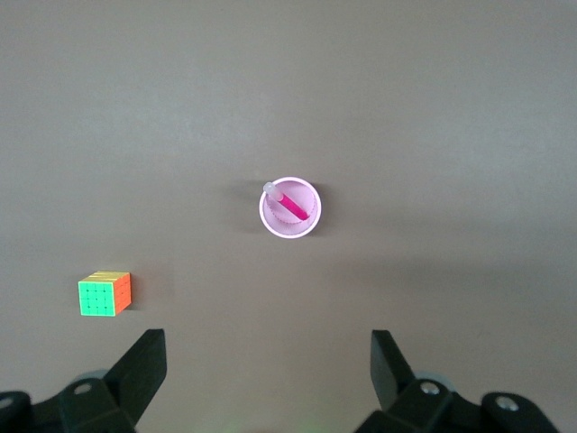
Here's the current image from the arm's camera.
Operator: Distance of the surface at (117, 416) from the lens, in centimetres?
Robot: 8.6
Operator: camera to the surface at (22, 295) distance pls
[centimetres]
Robot: 64.5
Operator: From the camera, how far is the surface at (15, 41), in centimetres?
Robot: 57.6
